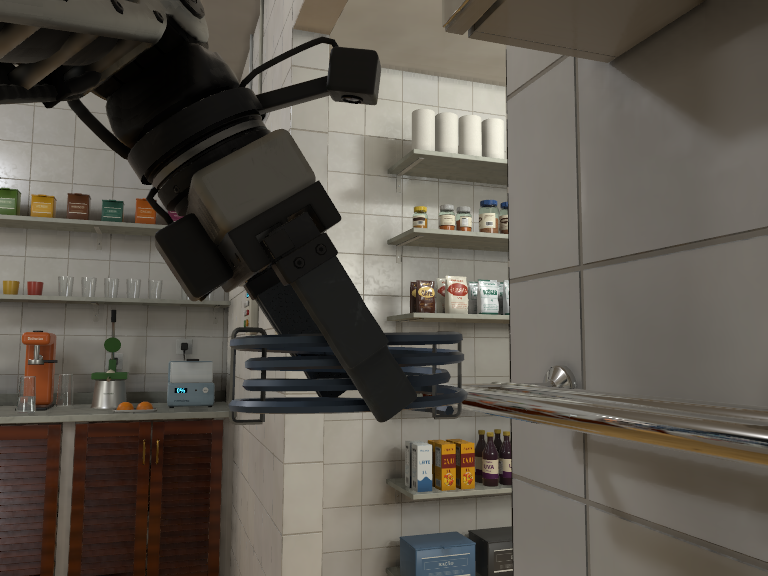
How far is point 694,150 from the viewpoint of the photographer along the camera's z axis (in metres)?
0.448

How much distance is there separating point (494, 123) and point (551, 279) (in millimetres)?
2643

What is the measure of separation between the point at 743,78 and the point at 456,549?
108.88 inches

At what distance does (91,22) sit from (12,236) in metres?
3.584

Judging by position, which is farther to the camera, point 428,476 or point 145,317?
point 145,317

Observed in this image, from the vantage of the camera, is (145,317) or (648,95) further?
(145,317)

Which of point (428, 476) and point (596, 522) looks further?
point (428, 476)

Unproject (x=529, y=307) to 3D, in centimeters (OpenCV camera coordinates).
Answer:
(14.5, 1.9, 64.3)

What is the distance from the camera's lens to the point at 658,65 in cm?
48.4

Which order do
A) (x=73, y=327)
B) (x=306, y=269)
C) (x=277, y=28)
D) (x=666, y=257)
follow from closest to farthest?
(x=306, y=269) < (x=666, y=257) < (x=277, y=28) < (x=73, y=327)

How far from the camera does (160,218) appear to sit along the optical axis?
3545 millimetres

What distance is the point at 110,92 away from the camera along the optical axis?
30.4cm

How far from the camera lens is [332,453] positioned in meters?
3.029

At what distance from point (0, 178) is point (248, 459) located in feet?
6.638

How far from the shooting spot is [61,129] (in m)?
3.424

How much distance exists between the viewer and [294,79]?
1.986 metres

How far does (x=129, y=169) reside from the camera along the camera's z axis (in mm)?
3516

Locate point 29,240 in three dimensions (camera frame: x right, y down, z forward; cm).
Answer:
(-182.6, -24.5, 332.7)

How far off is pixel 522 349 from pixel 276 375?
1481 millimetres

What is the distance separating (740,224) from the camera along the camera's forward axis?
16.14 inches

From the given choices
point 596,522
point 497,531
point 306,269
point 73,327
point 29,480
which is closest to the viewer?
point 306,269

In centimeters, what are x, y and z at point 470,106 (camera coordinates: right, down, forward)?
(46.0, -96.6, 343.8)

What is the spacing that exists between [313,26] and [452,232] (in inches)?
48.08
